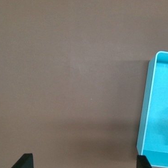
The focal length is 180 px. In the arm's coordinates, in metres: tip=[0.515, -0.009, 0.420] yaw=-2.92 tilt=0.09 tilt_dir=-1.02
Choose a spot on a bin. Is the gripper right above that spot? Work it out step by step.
Bin: pixel (146, 117)
Spot straight below the gripper: (97, 109)
Error right in the image ~ 0.136 m
Error up in the image ~ -0.012 m
Image right, in the arm's axes = (cos(yaw), sin(yaw)) = (cos(-2.92), sin(-2.92)) = (-0.976, -0.220)
Image up, in the arm's axes = (-sin(yaw), cos(yaw)) = (0.220, -0.976)
Move = error right * image right + error up * image up = 0.136 * (-0.976, -0.220) + (-0.012) * (0.220, -0.976) = (-0.135, -0.018) m
New position = tip + move = (0.515, -0.009) + (-0.135, -0.018) = (0.380, -0.027) m
Length of the move = sqrt((-0.135)**2 + (-0.018)**2) = 0.136 m
Lined up (within 0.02 m)? 0.136 >= 0.02, so no
